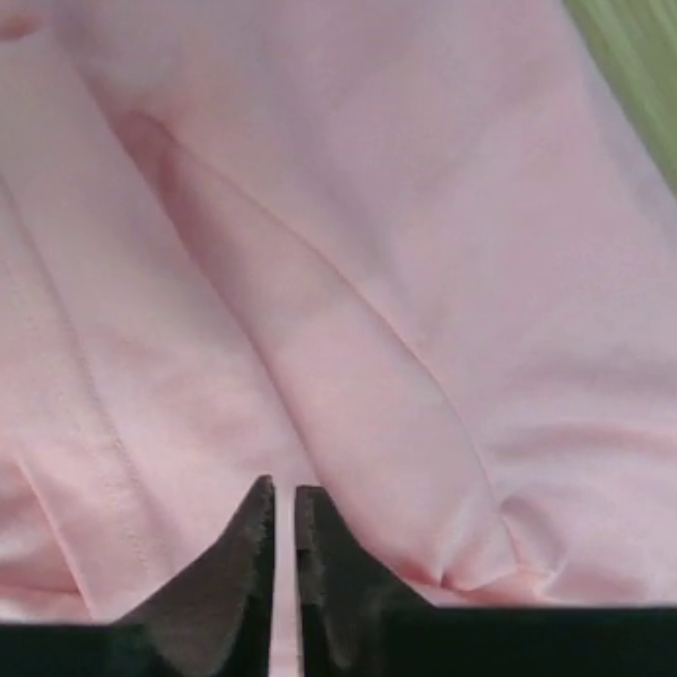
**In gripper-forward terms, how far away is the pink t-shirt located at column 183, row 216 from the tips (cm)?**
5.4

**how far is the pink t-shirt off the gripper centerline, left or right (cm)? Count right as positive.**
-2.2

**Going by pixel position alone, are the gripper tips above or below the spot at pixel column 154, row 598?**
above

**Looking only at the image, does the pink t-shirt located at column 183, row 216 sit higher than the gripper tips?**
yes

